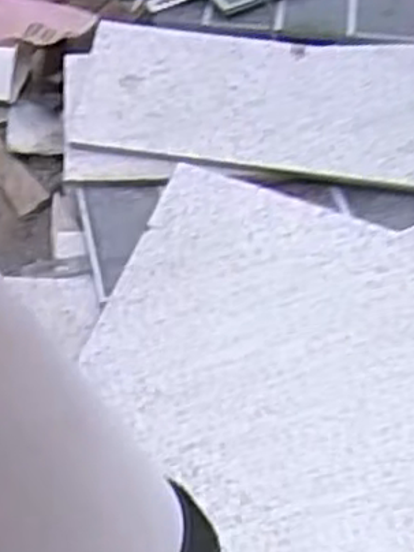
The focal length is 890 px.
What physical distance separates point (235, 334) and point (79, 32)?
329 millimetres

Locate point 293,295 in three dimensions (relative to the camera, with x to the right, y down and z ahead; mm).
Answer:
(53, 13, 556)

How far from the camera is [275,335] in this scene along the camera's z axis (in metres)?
0.535

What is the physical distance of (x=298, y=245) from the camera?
58.2 centimetres

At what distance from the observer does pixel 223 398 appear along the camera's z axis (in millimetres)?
512

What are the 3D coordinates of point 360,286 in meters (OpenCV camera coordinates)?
(0.096, 0.007, 0.563)

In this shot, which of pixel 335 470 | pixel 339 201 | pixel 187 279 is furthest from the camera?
pixel 339 201

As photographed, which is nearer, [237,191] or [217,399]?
[217,399]

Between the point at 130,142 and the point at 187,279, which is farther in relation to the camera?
the point at 130,142

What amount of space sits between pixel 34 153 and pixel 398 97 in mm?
281

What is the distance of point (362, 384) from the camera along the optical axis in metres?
0.519

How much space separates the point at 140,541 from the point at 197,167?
439mm

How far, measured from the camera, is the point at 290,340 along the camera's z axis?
534 mm

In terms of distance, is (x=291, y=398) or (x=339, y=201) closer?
(x=291, y=398)

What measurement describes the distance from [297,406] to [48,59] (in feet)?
1.222

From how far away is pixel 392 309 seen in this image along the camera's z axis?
1.819 feet

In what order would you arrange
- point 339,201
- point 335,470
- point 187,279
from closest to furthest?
1. point 335,470
2. point 187,279
3. point 339,201

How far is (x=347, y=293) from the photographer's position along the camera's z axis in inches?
22.06

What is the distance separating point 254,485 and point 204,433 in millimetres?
41

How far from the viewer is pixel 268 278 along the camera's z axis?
56.6cm

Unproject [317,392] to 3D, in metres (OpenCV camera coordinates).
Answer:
(0.064, 0.068, 0.516)

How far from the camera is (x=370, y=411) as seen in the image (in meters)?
0.509

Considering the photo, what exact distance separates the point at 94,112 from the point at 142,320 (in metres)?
0.201
